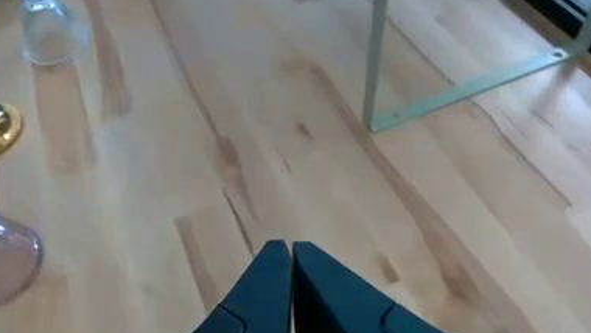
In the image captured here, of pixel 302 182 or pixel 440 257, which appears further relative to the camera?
pixel 302 182

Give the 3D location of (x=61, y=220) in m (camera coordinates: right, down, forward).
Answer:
(-0.185, 0.042, 0.385)

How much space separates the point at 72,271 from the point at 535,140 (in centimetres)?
37.8

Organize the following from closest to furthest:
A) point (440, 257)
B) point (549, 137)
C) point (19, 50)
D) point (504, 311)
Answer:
1. point (504, 311)
2. point (440, 257)
3. point (549, 137)
4. point (19, 50)

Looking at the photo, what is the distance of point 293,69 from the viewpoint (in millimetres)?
486

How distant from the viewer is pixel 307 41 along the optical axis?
0.511m

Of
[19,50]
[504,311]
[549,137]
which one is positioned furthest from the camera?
[19,50]

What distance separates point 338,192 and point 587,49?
28.3 centimetres

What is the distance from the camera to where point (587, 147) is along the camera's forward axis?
1.389 feet

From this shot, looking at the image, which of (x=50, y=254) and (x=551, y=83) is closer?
(x=50, y=254)

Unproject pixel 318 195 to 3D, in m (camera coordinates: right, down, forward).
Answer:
(0.016, 0.023, 0.397)

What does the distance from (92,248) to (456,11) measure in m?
0.418

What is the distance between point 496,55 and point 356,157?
183 mm

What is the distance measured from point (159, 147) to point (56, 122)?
0.107 m

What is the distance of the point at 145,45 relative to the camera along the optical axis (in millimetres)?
512

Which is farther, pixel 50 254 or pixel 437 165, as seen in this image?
pixel 437 165

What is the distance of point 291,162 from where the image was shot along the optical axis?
418mm

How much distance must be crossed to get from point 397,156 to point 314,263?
13.24 inches

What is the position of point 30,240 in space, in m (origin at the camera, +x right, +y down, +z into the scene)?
(-0.201, 0.056, 0.365)

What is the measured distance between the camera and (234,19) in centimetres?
53.5

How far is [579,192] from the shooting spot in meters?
0.397

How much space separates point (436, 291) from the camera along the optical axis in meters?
0.349

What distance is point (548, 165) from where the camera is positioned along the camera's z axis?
1.355 ft
